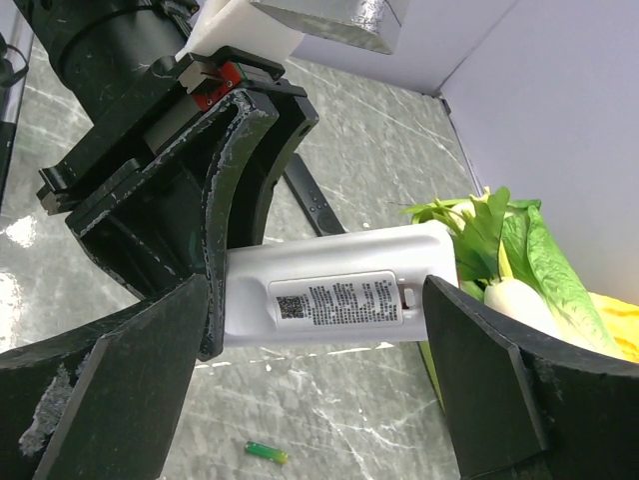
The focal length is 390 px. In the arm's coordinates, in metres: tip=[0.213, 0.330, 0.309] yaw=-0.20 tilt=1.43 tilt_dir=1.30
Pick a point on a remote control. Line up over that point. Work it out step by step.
Remote control: pixel (339, 295)
Going straight down, the gripper lands at: (290, 306)
Gap right in the image ≈ 0.015 m
Gap up in the image ≈ 0.002 m
Image right, in the arm's axes = (cos(yaw), sin(yaw)) = (cos(-0.20), sin(-0.20)) = (0.980, -0.199)
Image up, in the arm's axes = (-sin(yaw), cos(yaw)) = (0.199, 0.980)
Move = gap right × image right + gap up × image up = 0.015 × (0.980, -0.199) + 0.002 × (0.199, 0.980) = (0.015, -0.001) m
New position = tip + move = (0.213, 0.330) + (0.015, -0.001) = (0.228, 0.329) m
Length of the move = √(0.015² + (-0.001)²) = 0.015 m
Lined up before the move (within 0.02 m)? 0.015 < 0.02, so yes
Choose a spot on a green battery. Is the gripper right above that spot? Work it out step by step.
Green battery: pixel (265, 452)
Going straight down, the gripper lands at: (290, 306)
Gap right in the image ≈ 0.081 m (measured in the arm's xy plane; from this camera angle, the point appears left of the landing spot)
Gap up in the image ≈ -0.045 m
Image right, in the arm's axes = (cos(yaw), sin(yaw)) = (cos(-0.20), sin(-0.20)) = (0.980, -0.199)
Image up, in the arm's axes = (-sin(yaw), cos(yaw)) = (0.199, 0.980)
Move = gap right × image right + gap up × image up = 0.081 × (0.980, -0.199) + (-0.045) × (0.199, 0.980) = (0.070, -0.060) m
New position = tip + move = (0.213, 0.330) + (0.070, -0.060) = (0.283, 0.270) m
Length of the move = √(0.070² + (-0.060)²) = 0.092 m
Lined up (within 0.02 m)? 0.092 ≥ 0.02, so no
